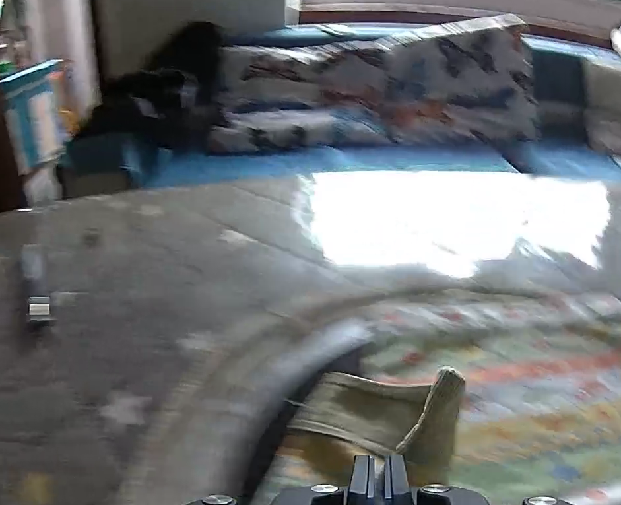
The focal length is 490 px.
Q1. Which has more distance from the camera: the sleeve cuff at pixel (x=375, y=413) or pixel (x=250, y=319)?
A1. pixel (x=250, y=319)

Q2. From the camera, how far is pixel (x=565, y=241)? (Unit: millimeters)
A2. approximately 340 millimeters

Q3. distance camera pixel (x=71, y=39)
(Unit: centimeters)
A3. approximately 346.2 centimeters

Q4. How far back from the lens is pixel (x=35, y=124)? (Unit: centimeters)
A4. approximately 286.8 centimeters

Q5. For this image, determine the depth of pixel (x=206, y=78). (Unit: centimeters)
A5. approximately 167.6 centimeters

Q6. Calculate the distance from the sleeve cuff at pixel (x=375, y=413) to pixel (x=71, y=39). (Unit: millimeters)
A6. approximately 4273 millimeters

